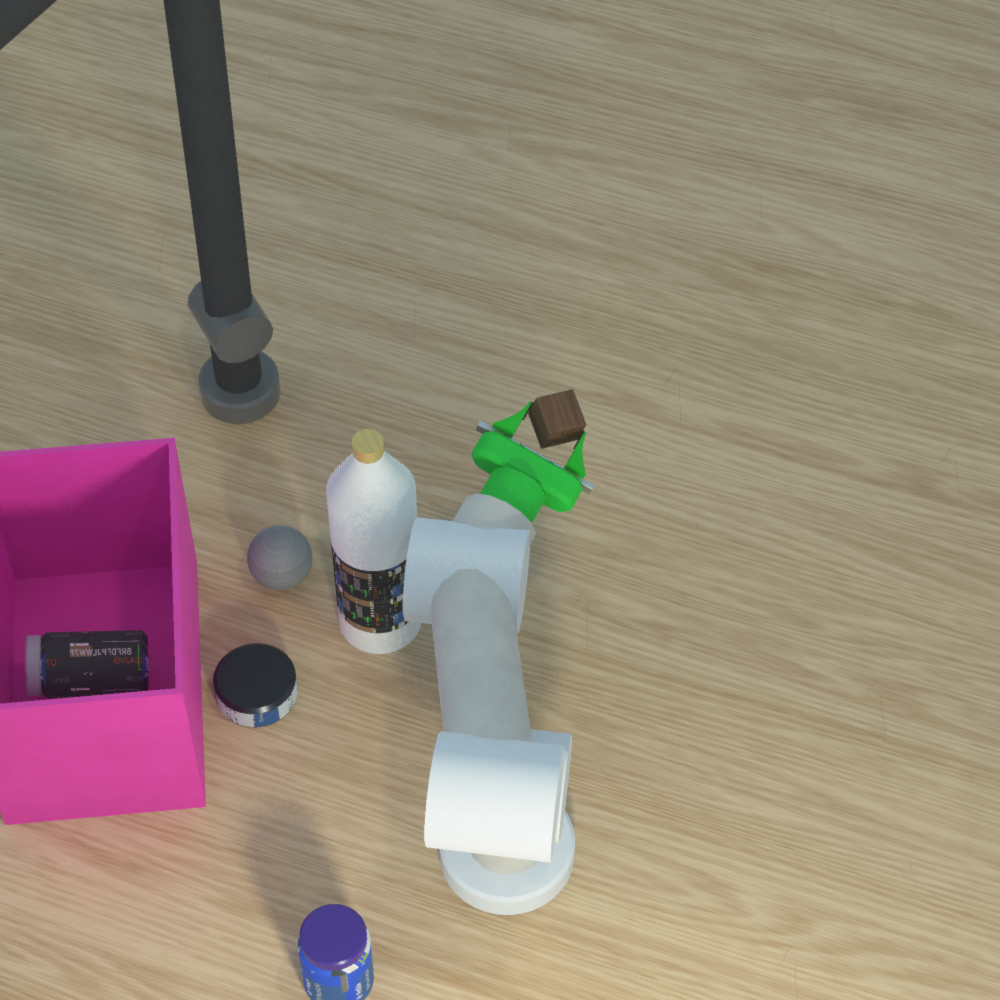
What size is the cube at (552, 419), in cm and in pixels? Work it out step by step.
Real size ≈ 5.2 cm
Edge pixels: (532, 425), (581, 412)
Size in the image = √((581 − 532)² + (425 − 412)²) = 51 px
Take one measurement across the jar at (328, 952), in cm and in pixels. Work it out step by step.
Real size ≈ 6.8 cm
Edge pixels: (299, 952), (371, 952)
Size in the image = 371 − 299 = 72 px
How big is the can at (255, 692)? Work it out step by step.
Real size ≈ 8.8 cm
Edge pixels: (255, 643), (255, 726)
Size in the image = 726 − 643 = 83 px
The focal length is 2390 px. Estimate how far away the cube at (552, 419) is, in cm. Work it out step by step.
Depth = focal length × real size / size in the image = 2390 × 5.2 / 51 = 243.7 cm
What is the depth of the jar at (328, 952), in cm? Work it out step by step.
Depth = focal length × real size / size in the image = 2390 × 6.8 / 72 = 225.7 cm
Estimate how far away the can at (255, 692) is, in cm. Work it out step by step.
Depth = focal length × real size / size in the image = 2390 × 8.8 / 83 = 253.4 cm
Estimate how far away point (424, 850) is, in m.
2.371
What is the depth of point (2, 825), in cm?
238.6
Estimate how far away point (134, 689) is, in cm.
240.6
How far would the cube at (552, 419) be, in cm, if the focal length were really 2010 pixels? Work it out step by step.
Depth = focal length × real size / size in the image = 2010 × 5.2 / 51 = 204.9 cm
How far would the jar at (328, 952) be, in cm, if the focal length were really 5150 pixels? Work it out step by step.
Depth = focal length × real size / size in the image = 5150 × 6.8 / 72 = 486.4 cm
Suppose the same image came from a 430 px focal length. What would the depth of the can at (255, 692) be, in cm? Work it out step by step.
Depth = focal length × real size / size in the image = 430 × 8.8 / 83 = 45.6 cm
